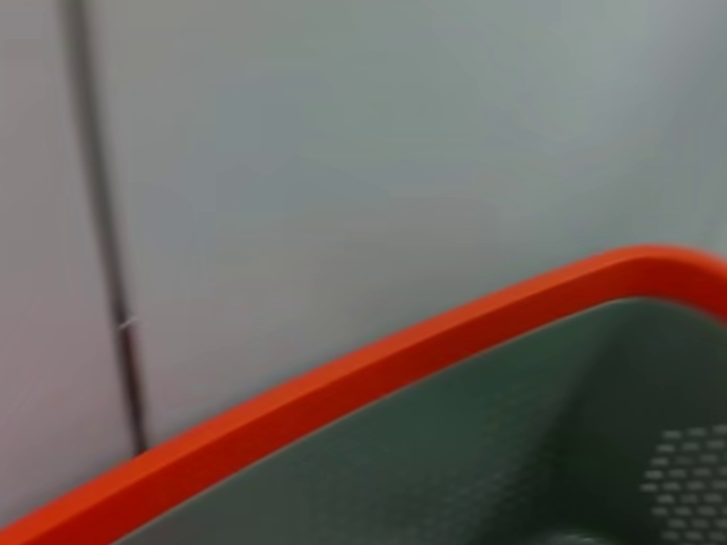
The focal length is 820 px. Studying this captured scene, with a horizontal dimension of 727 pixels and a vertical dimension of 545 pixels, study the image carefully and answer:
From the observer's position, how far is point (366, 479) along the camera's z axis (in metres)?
0.36

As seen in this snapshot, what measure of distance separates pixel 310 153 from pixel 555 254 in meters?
0.20

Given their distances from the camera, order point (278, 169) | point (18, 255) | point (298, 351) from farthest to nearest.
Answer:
point (298, 351) → point (278, 169) → point (18, 255)

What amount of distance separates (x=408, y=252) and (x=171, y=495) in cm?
14.4

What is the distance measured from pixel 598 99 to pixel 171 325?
0.23 metres

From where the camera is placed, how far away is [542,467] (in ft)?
1.48

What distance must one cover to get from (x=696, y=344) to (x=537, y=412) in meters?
0.08

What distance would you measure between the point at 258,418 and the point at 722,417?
218mm

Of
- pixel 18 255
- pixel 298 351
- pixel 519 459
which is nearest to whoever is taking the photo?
pixel 18 255

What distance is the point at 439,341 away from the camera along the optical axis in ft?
1.13

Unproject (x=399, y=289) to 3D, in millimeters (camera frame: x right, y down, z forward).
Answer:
(17, 8, 376)

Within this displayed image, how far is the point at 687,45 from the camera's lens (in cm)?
41.1

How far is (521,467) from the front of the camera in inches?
17.19

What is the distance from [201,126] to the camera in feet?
0.86

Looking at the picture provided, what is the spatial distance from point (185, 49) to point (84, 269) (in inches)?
3.07

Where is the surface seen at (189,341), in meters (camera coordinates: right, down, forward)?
(-0.066, 0.026, 0.313)

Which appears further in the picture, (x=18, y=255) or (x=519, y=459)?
(x=519, y=459)

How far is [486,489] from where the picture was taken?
428 millimetres

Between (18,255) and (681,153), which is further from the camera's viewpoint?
(681,153)

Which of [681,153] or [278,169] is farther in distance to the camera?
[681,153]

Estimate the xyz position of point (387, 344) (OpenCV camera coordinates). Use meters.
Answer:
(0.010, 0.030, 0.337)

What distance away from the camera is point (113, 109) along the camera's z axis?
24.3 centimetres

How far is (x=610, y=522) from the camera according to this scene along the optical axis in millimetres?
461
